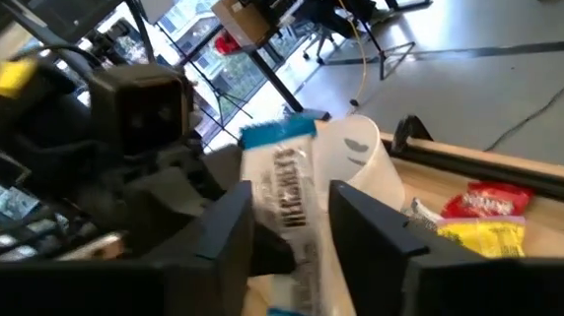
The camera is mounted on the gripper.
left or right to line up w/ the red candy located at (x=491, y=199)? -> right
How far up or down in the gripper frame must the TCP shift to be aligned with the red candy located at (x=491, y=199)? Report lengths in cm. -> down 13.6
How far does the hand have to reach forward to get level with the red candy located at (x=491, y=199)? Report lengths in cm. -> 22.0
